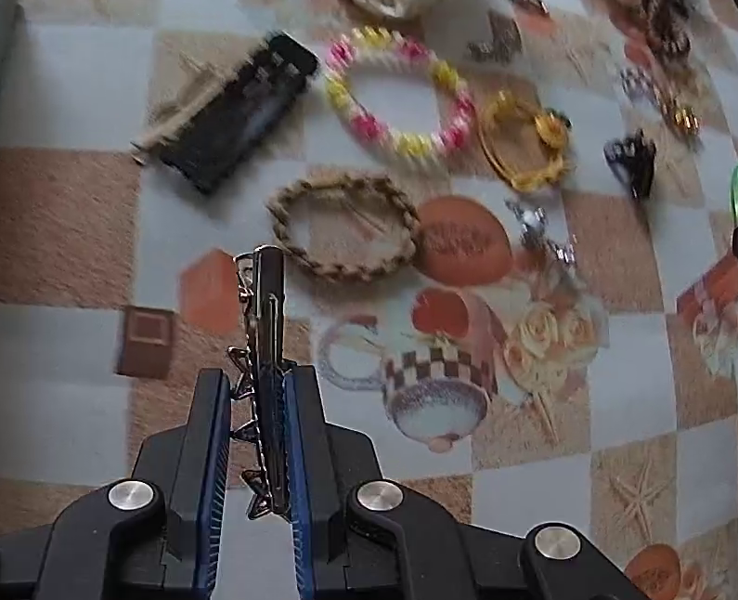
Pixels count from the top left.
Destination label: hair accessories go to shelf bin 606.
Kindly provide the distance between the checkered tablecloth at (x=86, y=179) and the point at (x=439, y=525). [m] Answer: about 0.182 meters
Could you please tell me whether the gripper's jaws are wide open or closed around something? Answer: The jaws are mostly closed, with a shiny dark metallic item between them.
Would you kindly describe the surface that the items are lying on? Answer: They are lying on a surface covered with a checked pattern and printed pictures such as a cup, roses and starfish.
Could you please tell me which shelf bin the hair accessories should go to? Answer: The hair accessories should go to shelf bin 606.
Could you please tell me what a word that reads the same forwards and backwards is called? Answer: A word that reads the same forwards and backwards is called a palindrome.
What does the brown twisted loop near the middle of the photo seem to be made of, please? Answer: It seems to be made of braided cord or a similar fibre.
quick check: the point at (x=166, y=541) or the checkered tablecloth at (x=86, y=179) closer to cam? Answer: the point at (x=166, y=541)
